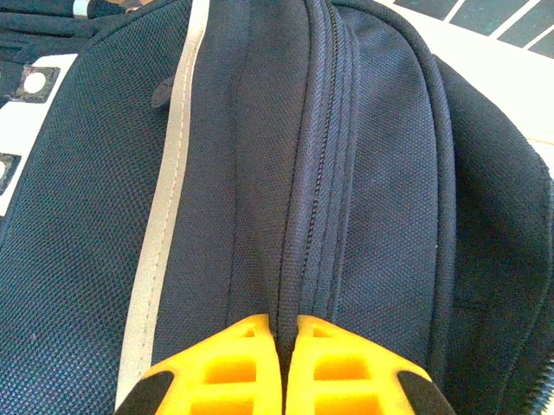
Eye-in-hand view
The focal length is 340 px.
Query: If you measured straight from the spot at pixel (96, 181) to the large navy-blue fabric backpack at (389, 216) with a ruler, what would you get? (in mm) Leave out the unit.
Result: 117
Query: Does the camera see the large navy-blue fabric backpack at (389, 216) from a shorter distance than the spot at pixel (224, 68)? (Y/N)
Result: Y
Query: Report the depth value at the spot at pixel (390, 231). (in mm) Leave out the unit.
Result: 114
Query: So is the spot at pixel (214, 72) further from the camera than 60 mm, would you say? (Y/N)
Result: Y
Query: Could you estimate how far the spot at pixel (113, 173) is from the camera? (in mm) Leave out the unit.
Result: 142
